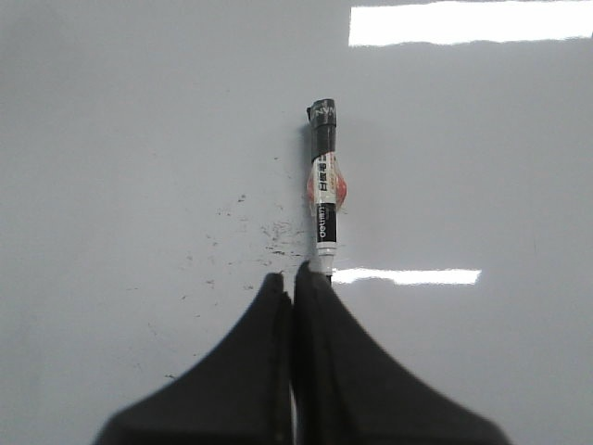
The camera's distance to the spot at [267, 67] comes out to 15 inches.
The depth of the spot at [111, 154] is 14 inches.
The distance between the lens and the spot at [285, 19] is 15 inches.
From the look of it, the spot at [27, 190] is 14 inches from the camera.
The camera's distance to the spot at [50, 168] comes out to 14 inches.
